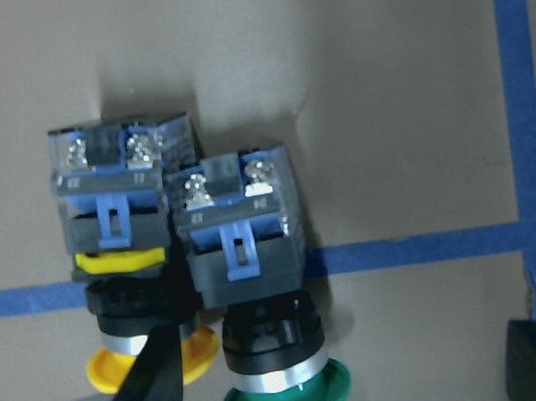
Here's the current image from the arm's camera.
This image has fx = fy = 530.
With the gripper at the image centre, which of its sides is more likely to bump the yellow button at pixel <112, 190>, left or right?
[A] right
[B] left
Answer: [B]
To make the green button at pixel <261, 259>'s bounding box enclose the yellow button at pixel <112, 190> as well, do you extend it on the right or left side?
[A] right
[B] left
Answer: [B]
